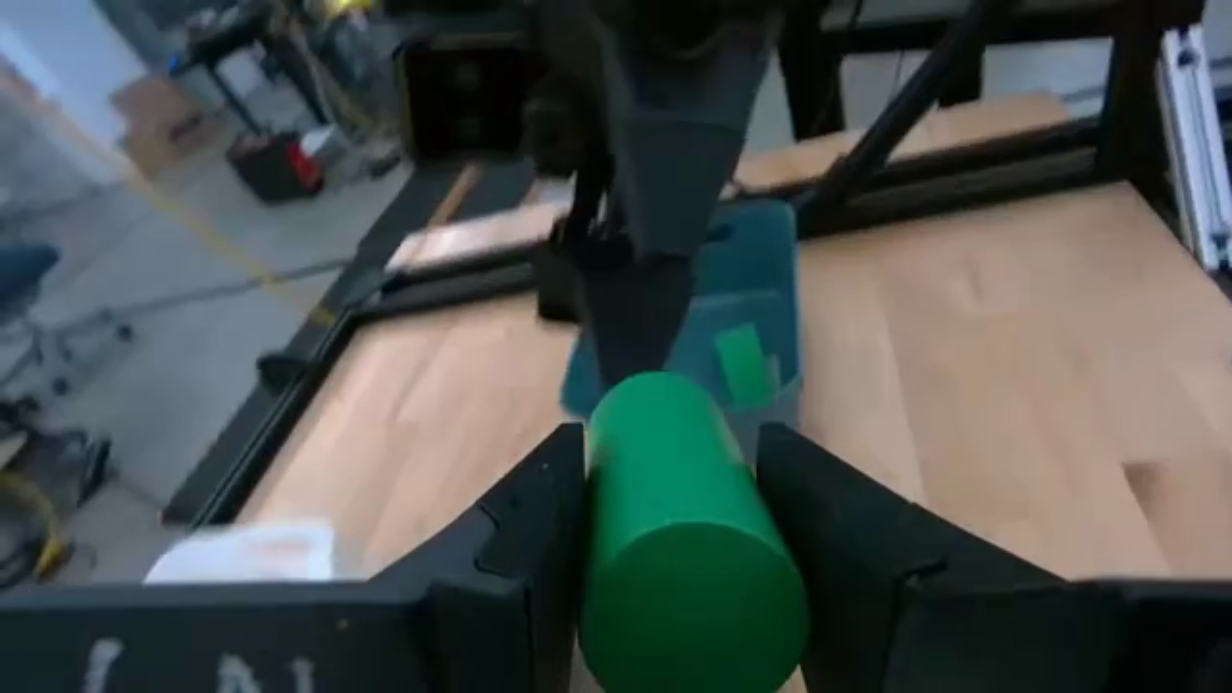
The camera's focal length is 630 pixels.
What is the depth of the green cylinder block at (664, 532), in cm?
7.7
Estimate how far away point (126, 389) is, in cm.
290.5
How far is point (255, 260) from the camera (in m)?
3.58
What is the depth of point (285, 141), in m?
3.95
